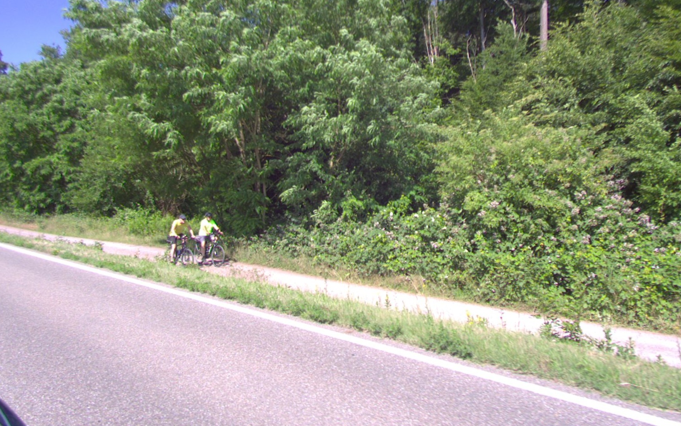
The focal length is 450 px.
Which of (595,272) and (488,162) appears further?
(488,162)

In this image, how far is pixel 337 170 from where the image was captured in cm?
1689

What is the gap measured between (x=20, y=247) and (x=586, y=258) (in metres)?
16.9

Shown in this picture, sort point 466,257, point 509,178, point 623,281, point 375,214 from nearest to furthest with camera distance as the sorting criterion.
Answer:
point 623,281 < point 466,257 < point 509,178 < point 375,214

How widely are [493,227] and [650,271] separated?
3749 mm

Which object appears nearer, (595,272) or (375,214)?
(595,272)

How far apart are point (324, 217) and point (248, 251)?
3.25 m

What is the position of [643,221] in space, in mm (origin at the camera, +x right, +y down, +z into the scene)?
(7799, 201, 11331)

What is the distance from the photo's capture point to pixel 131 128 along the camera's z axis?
54.1ft

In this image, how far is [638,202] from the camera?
11.8 m

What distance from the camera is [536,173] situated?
11.8 meters

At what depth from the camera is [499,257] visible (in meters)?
10.6

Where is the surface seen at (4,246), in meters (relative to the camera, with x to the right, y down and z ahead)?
(-11.35, 1.09, 15.92)

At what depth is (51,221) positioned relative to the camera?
32.7 m

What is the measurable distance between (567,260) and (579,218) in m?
2.00

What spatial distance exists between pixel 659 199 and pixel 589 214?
63.0 inches

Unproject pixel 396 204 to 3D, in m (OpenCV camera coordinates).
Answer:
(2.02, -0.30, 16.04)

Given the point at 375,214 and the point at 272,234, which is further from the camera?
the point at 272,234

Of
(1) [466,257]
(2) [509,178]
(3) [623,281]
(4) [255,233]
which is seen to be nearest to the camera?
(3) [623,281]

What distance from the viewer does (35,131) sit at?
36.5m

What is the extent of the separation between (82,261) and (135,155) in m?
8.74

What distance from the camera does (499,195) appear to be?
11.9m

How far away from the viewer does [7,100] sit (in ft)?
123
